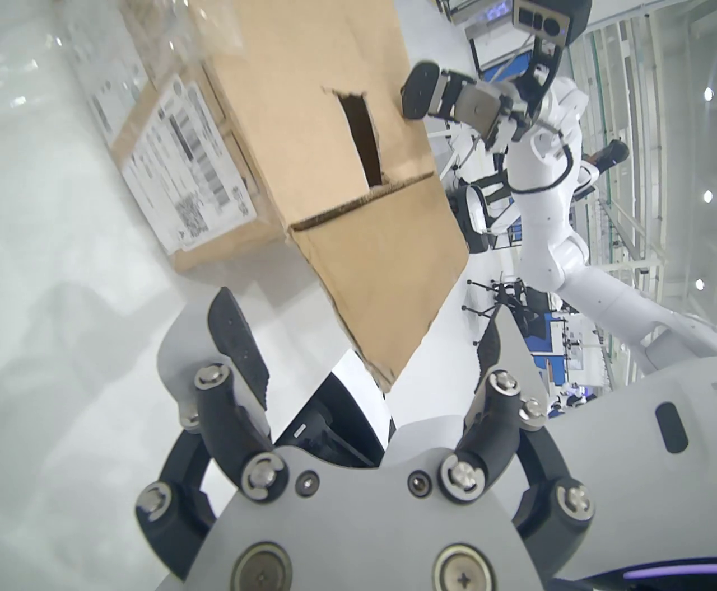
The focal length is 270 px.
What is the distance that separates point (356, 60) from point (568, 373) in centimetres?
743.3

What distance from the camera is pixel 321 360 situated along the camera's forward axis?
0.393 metres

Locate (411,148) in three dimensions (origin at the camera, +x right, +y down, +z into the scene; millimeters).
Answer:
(56, -177, 315)

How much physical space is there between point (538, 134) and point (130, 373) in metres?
0.533

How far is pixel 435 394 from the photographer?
233.0cm

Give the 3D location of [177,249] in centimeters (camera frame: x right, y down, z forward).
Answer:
(-15.4, -3.9, 21.4)

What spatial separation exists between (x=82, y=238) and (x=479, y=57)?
7.062 metres

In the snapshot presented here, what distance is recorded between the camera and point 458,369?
2789mm

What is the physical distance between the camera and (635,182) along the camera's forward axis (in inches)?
224.33

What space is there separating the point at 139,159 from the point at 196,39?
4.28 inches

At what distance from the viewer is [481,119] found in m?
0.289

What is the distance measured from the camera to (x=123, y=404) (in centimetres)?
20.3

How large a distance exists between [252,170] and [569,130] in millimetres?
429

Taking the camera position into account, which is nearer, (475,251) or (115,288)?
(115,288)

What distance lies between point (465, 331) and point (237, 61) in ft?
10.631

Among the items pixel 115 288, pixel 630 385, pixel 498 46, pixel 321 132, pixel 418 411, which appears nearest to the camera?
pixel 321 132

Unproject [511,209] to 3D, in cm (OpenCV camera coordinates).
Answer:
(142.9, -84.3, 256.7)

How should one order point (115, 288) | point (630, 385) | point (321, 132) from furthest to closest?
point (630, 385)
point (115, 288)
point (321, 132)

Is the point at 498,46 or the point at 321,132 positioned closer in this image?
the point at 321,132

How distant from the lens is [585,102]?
13.29 inches

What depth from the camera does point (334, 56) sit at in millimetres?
194

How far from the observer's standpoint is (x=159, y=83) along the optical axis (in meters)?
0.138

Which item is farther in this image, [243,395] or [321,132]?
[321,132]
